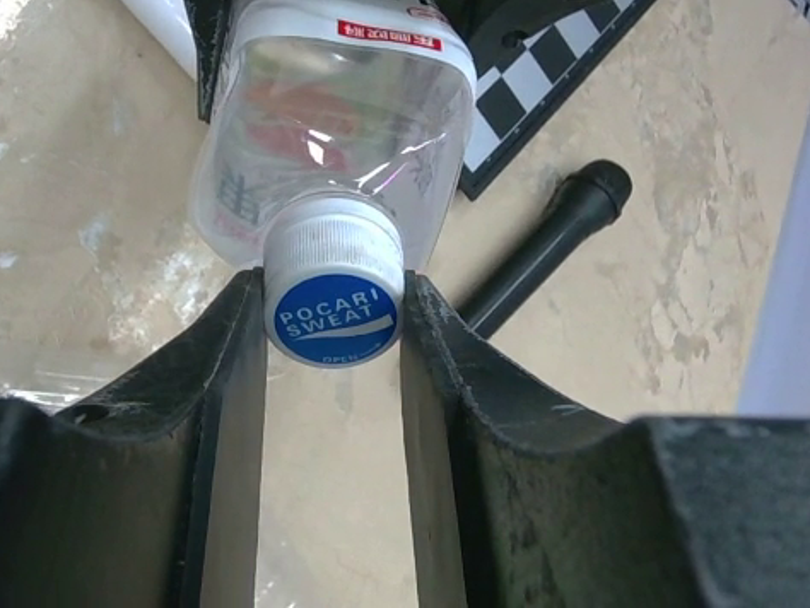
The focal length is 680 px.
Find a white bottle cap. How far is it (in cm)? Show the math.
Position in the image: (334, 253)
Edge pixels: (334, 195), (334, 366)
Span in pixels = 366 - 195 = 171 px
Real span ≈ 3.6 cm
Depth = focal length · real span / span in pixels = 680 · 3.6 / 171 = 14.3 cm
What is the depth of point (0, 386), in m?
0.357
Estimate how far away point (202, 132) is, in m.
0.417
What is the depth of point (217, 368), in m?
0.091
